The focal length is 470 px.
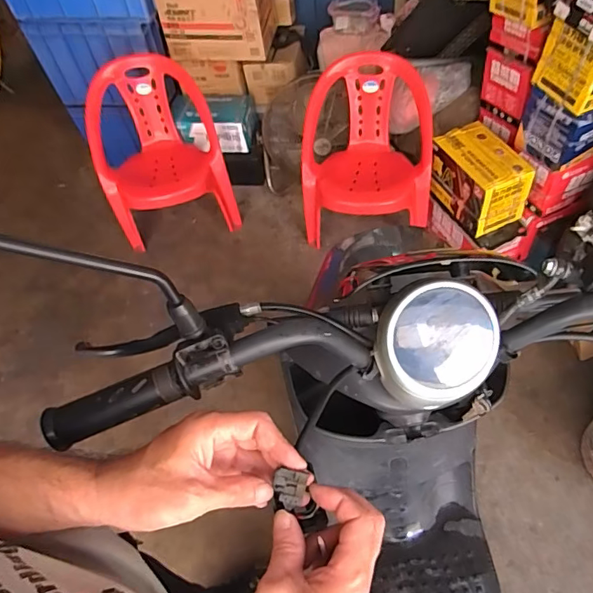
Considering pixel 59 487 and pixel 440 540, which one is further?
pixel 440 540

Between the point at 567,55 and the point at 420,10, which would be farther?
the point at 420,10

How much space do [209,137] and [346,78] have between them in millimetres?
628

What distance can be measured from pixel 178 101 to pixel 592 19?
5.290 feet

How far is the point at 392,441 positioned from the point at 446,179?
132.2cm

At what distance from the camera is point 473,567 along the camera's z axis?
96.5 cm

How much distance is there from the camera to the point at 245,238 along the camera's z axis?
216.3 centimetres

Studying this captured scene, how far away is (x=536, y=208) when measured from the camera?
172.3cm

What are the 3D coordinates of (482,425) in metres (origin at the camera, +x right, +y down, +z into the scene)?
(0.609, 0.424, 1.458)

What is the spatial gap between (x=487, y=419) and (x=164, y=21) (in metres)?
1.919

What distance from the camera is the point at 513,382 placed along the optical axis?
60.57 inches

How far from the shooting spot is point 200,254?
2.174m

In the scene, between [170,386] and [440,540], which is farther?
[440,540]

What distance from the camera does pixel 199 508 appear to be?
319mm

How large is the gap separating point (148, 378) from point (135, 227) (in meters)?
1.906

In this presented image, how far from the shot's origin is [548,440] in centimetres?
141.4

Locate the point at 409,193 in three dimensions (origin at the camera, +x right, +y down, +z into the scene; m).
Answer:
(0.425, -0.367, 1.744)

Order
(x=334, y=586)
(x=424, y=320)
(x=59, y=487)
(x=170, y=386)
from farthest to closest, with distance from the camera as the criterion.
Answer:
(x=424, y=320) → (x=170, y=386) → (x=59, y=487) → (x=334, y=586)

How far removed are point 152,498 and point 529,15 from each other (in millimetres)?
1759

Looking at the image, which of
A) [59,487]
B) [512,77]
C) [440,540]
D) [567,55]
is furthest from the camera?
[512,77]

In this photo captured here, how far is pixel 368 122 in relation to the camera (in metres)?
1.957

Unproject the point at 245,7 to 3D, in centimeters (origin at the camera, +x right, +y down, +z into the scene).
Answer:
(-17.6, -105.5, 187.2)

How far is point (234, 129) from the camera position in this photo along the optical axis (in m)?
2.111
